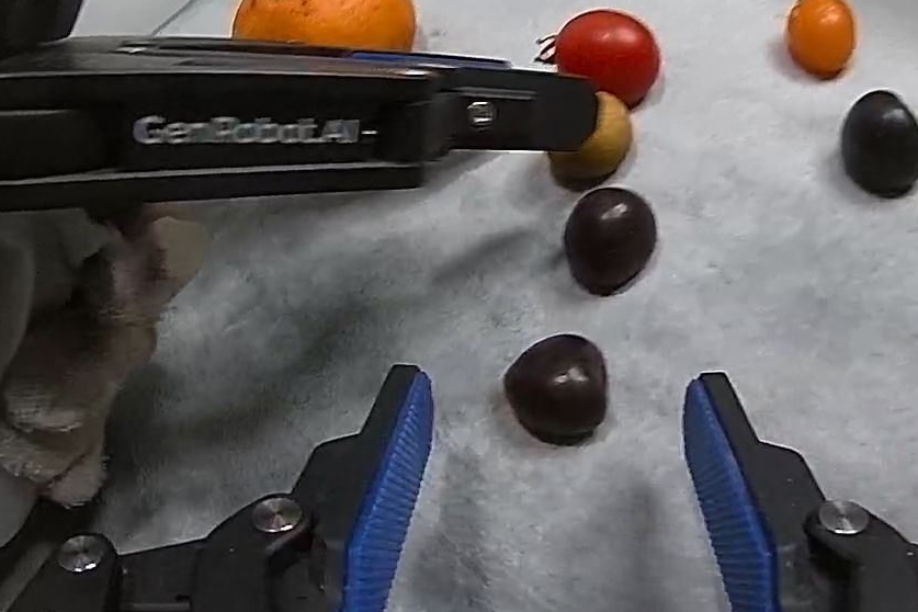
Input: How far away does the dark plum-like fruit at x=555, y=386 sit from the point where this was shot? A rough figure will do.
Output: I'd estimate 6 inches.
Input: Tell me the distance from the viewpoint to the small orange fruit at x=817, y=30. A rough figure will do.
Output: Close to 8 inches.
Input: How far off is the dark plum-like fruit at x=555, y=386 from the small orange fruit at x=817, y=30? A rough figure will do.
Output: roughly 6 inches
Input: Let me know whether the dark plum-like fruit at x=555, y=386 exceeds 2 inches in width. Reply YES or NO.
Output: NO
